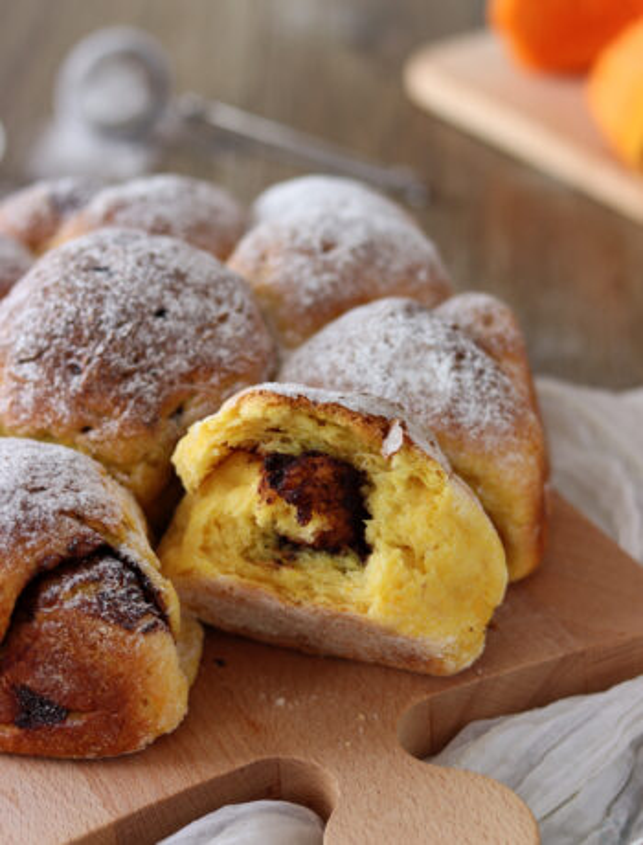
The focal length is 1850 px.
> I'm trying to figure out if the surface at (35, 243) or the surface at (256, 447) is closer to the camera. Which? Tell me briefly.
The surface at (256, 447) is closer to the camera.
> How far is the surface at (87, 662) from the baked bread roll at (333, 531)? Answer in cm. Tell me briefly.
Somewhere around 6.3 cm.
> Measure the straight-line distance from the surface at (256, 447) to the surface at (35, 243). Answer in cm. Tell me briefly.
13.3 cm or so.
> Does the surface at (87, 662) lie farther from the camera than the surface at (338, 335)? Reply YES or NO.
NO.
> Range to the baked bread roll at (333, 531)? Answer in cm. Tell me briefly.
Close to 41.9 cm.
